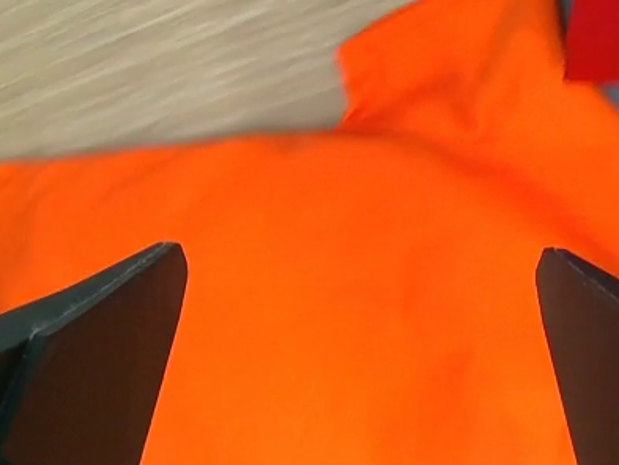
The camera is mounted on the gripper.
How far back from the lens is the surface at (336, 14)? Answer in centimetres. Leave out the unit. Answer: 37.5
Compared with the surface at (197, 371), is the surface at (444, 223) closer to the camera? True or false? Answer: true
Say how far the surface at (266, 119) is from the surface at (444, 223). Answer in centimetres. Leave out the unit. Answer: 13.7
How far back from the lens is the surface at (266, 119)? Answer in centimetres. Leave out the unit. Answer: 41.0
